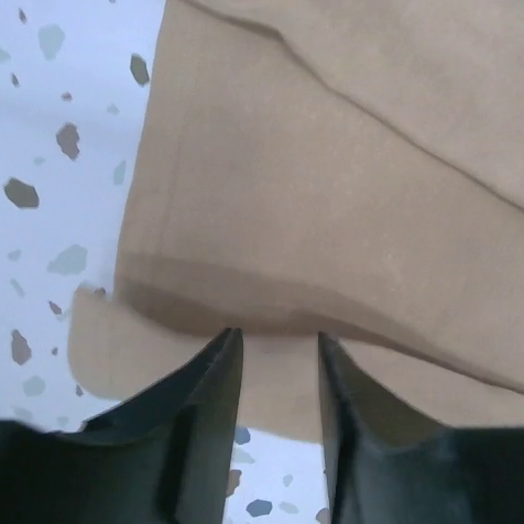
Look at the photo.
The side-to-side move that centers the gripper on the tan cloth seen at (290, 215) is 2 millimeters to the right.
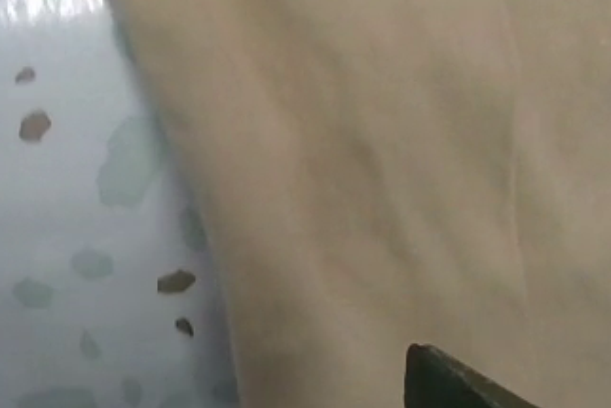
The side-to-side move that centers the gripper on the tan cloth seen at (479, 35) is 80 millimeters to the right.
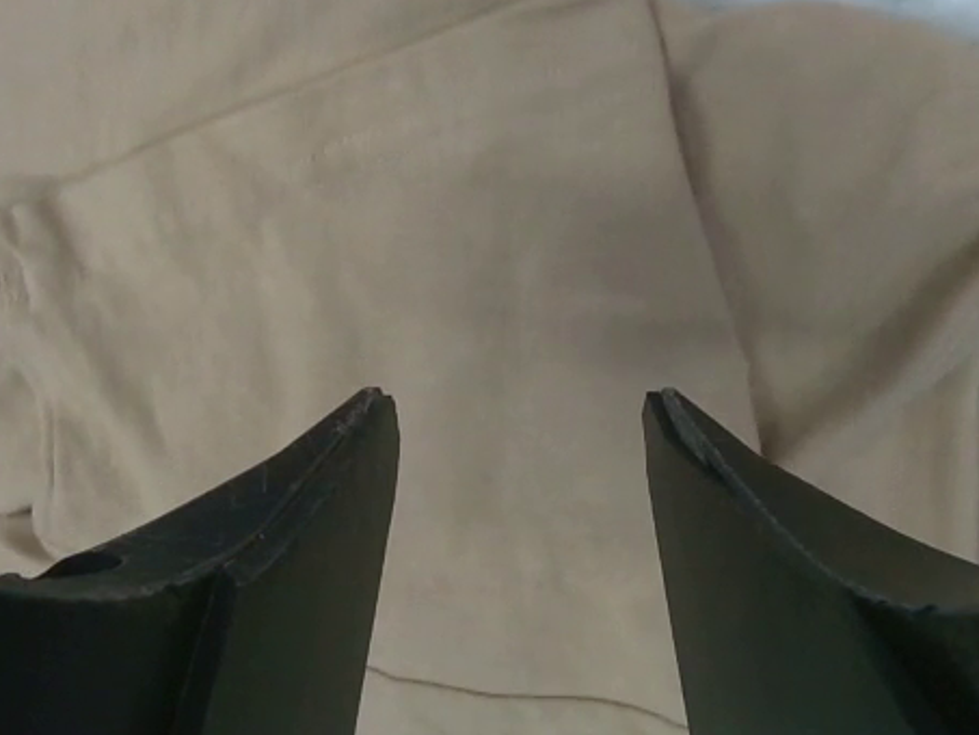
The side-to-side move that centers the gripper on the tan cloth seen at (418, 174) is 24 millimeters to the left.
